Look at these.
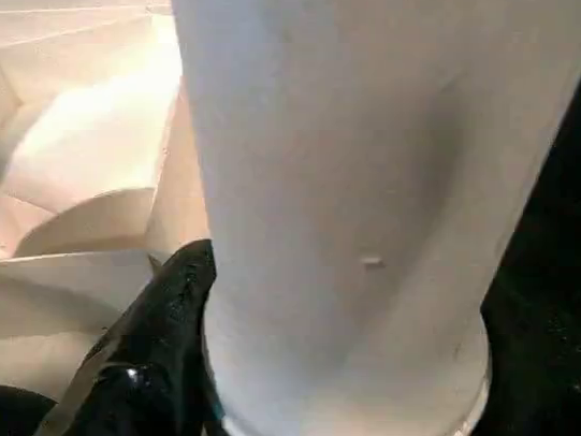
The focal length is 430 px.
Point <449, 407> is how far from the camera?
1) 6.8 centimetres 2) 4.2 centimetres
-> 1) 6.8 centimetres
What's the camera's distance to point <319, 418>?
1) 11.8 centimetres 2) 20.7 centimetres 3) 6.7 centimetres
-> 3) 6.7 centimetres
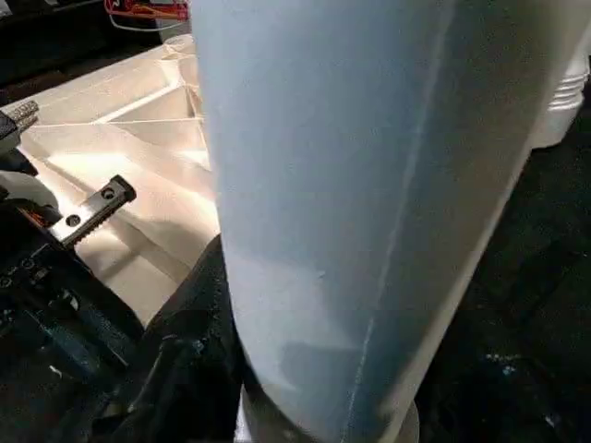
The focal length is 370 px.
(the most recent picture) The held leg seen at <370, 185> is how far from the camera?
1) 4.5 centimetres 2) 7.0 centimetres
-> 1) 4.5 centimetres
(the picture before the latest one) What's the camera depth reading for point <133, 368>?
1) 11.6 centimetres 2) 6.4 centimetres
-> 2) 6.4 centimetres
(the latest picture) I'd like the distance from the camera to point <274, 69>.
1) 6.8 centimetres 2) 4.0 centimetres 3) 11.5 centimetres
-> 2) 4.0 centimetres
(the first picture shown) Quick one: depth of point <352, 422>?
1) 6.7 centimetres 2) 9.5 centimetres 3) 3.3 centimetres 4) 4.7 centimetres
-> 1) 6.7 centimetres
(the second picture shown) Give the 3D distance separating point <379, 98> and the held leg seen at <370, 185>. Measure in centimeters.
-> 1.1 centimetres
